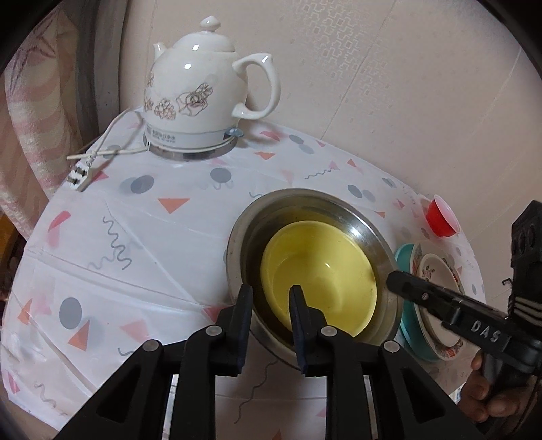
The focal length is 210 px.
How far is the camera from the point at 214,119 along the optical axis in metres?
0.223

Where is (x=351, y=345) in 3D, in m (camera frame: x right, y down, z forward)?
(0.031, 0.042, 0.067)

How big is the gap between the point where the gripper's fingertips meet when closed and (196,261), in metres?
0.087

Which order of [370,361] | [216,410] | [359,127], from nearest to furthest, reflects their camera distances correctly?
[370,361], [216,410], [359,127]

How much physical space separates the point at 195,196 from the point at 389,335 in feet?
0.804

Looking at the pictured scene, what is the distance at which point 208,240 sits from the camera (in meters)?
0.200

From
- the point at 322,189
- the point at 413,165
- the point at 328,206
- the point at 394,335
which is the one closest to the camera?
the point at 394,335

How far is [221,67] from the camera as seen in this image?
0.177m

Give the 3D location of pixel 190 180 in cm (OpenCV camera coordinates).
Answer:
(-9.7, -6.8, 23.6)

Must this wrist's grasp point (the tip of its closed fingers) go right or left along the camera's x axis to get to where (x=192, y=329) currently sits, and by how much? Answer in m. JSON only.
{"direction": "left", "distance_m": 0.063}

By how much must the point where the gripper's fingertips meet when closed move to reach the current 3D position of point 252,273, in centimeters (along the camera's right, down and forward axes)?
(-1.3, -0.6, 2.6)

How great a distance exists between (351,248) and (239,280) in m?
0.126

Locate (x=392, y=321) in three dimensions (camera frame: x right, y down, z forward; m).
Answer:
(0.113, 0.079, 0.155)

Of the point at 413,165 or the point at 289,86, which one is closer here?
the point at 289,86

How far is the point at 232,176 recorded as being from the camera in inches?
10.29

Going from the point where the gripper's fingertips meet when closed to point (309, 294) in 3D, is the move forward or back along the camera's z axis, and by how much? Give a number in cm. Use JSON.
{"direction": "forward", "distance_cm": 6.6}

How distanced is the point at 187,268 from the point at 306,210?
12.7 centimetres

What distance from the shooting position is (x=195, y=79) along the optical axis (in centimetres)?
17.3

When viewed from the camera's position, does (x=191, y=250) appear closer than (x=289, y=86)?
Yes

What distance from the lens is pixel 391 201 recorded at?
1.212 feet

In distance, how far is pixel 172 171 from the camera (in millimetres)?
236

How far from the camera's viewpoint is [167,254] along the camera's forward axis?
7.03 inches

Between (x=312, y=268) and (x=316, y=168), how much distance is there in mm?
197

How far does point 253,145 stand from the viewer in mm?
317

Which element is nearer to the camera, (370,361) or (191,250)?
(370,361)

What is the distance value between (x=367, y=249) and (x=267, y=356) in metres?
0.148

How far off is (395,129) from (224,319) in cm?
50.3
